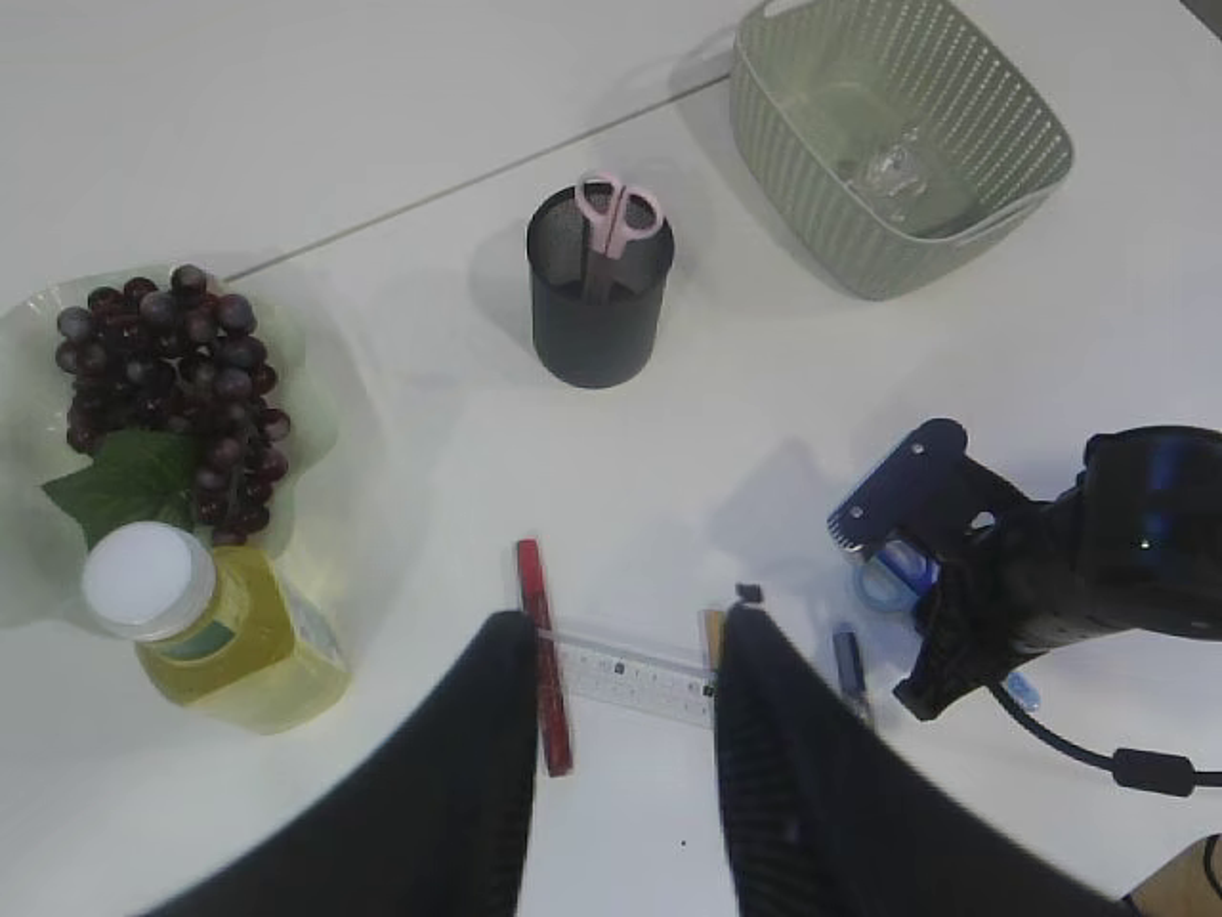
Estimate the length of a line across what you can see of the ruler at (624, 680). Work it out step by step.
Real size: about 3.0 cm
Opposite edges: (619, 704), (632, 650)
Apparent size = sqrt((632 - 619)^2 + (704 - 650)^2) = 56 px
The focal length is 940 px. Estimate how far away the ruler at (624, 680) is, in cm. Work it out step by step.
Distance from the camera = focal length * real size / apparent size = 940 * 3.0 / 56 = 50.4 cm
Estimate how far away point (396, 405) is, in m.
0.59
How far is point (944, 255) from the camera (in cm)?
57.7
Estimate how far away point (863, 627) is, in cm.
54.7
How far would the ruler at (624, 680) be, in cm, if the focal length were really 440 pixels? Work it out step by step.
Distance from the camera = focal length * real size / apparent size = 440 * 3.0 / 56 = 23.6 cm
